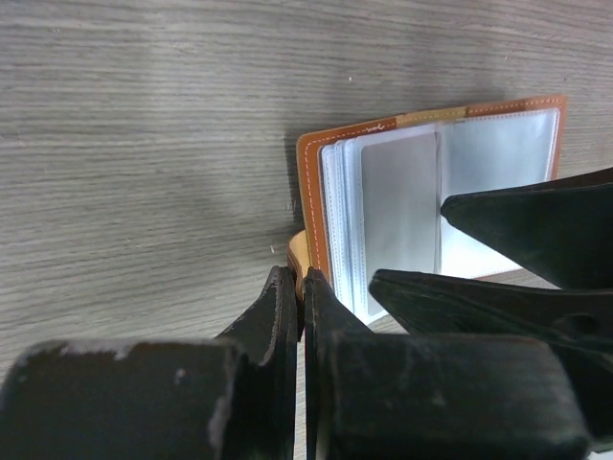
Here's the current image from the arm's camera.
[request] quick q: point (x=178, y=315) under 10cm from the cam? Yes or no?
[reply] no
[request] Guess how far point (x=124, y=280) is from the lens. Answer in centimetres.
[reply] 14.7
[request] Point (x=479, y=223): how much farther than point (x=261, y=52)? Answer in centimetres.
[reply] 4.0
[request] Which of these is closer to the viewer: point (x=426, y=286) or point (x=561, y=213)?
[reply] point (x=426, y=286)
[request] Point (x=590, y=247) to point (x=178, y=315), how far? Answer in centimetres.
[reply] 17.9
